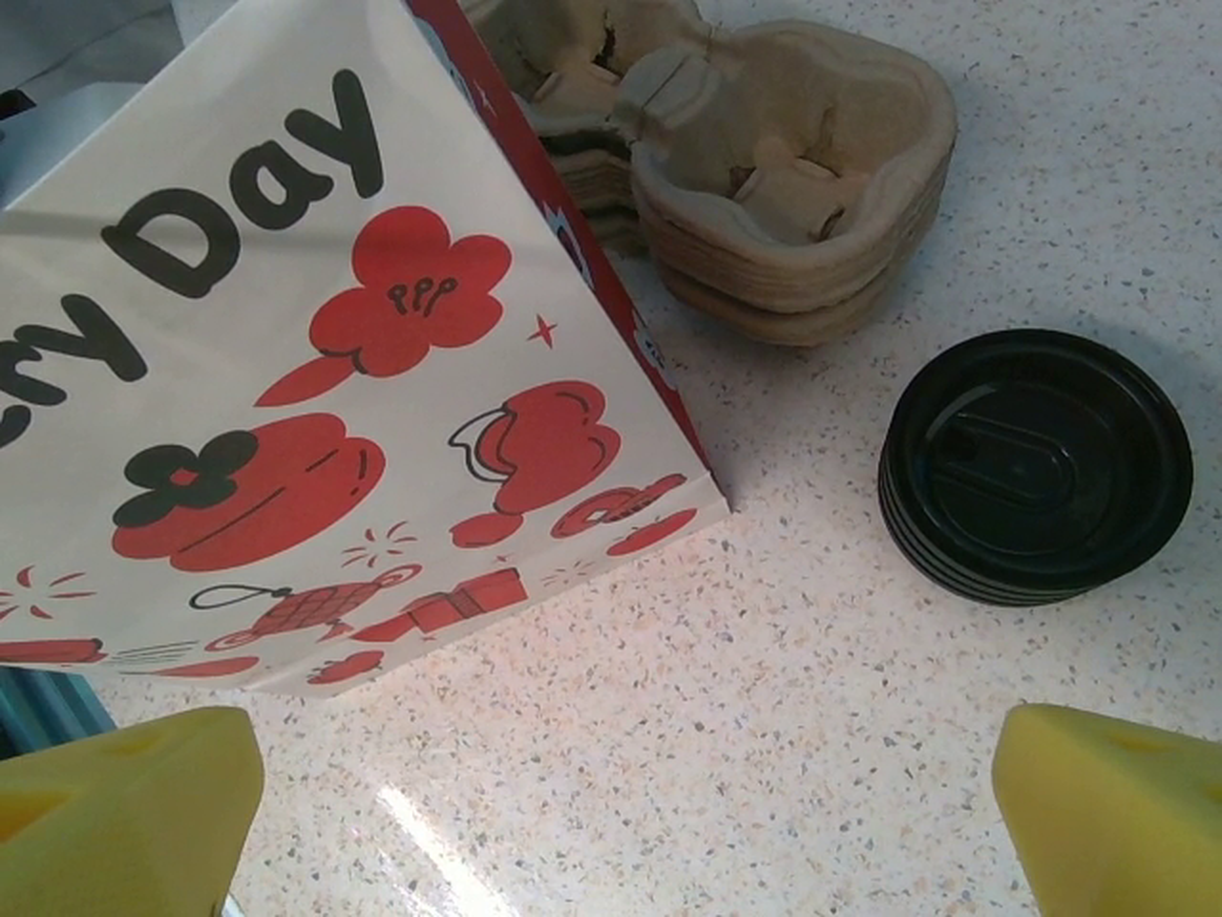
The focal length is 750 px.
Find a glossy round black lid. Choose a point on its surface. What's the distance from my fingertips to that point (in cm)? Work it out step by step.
Where the fingertips would meet: pixel (624, 744), depth ≈ 9.3 cm
Glossy round black lid: pixel (1037, 469), depth ≈ 25.3 cm
Ahead = object depth − fingertip depth = 25.3 − 9.3 = 16.0 cm
Right of the fingertips ≈ 14.3 cm
Down from the fingertips ≈ -3.4 cm
Total distance = √(ahead² + right² + down²) = √(16.0² + 14.3² + (-3.4)²) = 21.7 cm
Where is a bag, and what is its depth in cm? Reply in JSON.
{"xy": [340, 402], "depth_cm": 15.8}
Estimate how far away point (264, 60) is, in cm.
9.7
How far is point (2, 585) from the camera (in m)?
0.163
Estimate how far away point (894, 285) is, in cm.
33.8
